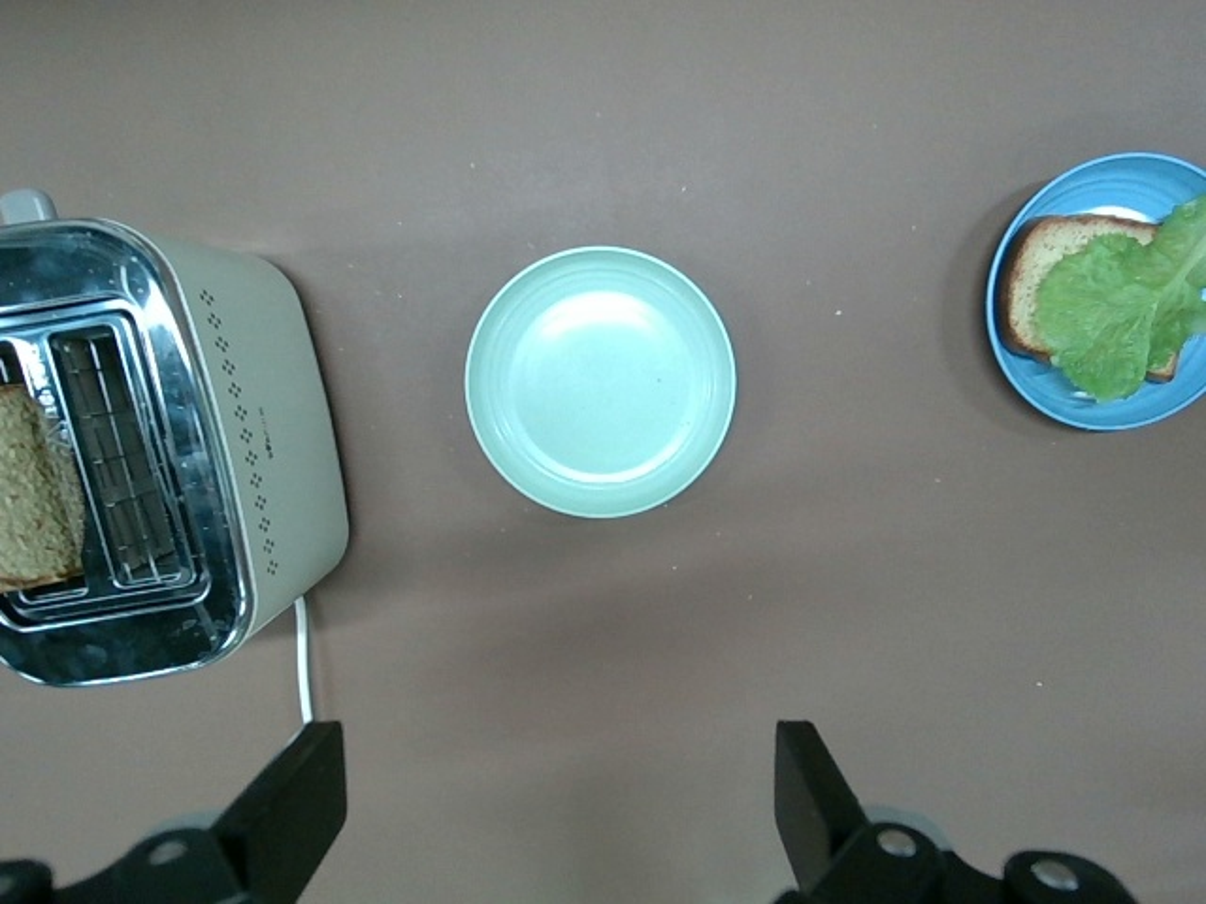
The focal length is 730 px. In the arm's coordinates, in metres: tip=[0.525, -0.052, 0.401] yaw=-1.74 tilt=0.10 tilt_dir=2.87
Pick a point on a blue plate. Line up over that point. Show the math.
Blue plate: pixel (600, 371)
Going straight down, the gripper lands at: (601, 442)
Gap right in the image ≈ 0.000 m
Gap up in the image ≈ 0.054 m
Image right, in the arm's axes = (cos(yaw), sin(yaw)) = (cos(-1.74), sin(-1.74)) = (-0.168, -0.986)
Image up, in the arm's axes = (-sin(yaw), cos(yaw)) = (0.986, -0.168)
Move = gap right × image right + gap up × image up = 0.000 × (-0.168, -0.986) + 0.054 × (0.986, -0.168) = (0.053, -0.009) m
Goal = tip + move = (0.525, -0.052) + (0.053, -0.009) = (0.578, -0.061) m
Distance to move = √(0.053² + (-0.009)²) = 0.054 m
Lined up to begin with (within 0.02 m)? 0.054 ≥ 0.02, so no
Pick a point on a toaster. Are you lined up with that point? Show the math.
Toaster: pixel (164, 358)
Going straight down, the gripper lands at: (601, 442)
Gap right in the image ≈ -0.221 m
Gap up in the image ≈ 0.077 m
Image right, in the arm's axes = (cos(yaw), sin(yaw)) = (cos(-1.74), sin(-1.74)) = (-0.168, -0.986)
Image up, in the arm's axes = (-sin(yaw), cos(yaw)) = (0.986, -0.168)
Move = gap right × image right + gap up × image up = -0.221 × (-0.168, -0.986) + 0.077 × (0.986, -0.168) = (0.113, 0.205) m
Goal = tip + move = (0.525, -0.052) + (0.113, 0.205) = (0.638, 0.153) m
Distance to move = √(0.113² + 0.205²) = 0.234 m
Lined up (within 0.02 m)? 0.234 ≥ 0.02, so no
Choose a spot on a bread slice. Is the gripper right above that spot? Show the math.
Bread slice: pixel (40, 481)
Going straight down, the gripper lands at: (601, 442)
Gap right in the image ≈ -0.296 m
Gap up in the image ≈ 0.013 m (measured in the arm's xy plane; from this camera angle, the point appears below the landing spot)
Image right, in the arm's axes = (cos(yaw), sin(yaw)) = (cos(-1.74), sin(-1.74)) = (-0.168, -0.986)
Image up, in the arm's axes = (-sin(yaw), cos(yaw)) = (0.986, -0.168)
Move = gap right × image right + gap up × image up = -0.296 × (-0.168, -0.986) + 0.013 × (0.986, -0.168) = (0.063, 0.290) m
Goal = tip + move = (0.525, -0.052) + (0.063, 0.290) = (0.588, 0.238) m
Distance to move = √(0.063² + 0.290²) = 0.297 m
Lined up (within 0.02 m)? 0.297 ≥ 0.02, so no
